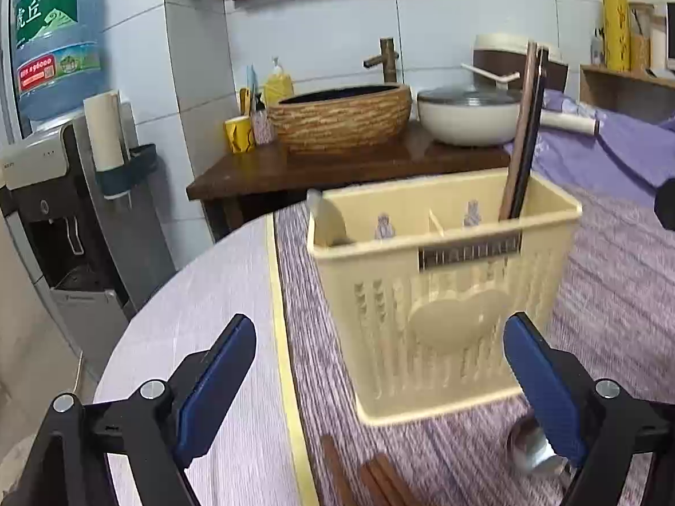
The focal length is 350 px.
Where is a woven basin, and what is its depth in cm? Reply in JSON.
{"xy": [342, 125], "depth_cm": 76.4}
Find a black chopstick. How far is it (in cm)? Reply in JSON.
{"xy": [535, 129], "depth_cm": 21.2}
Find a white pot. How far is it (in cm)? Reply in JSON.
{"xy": [467, 117], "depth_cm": 74.6}
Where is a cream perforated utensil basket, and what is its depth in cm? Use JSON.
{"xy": [454, 303], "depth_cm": 17.3}
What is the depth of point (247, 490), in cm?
17.2
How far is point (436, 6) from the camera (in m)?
1.007
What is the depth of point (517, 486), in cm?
16.2
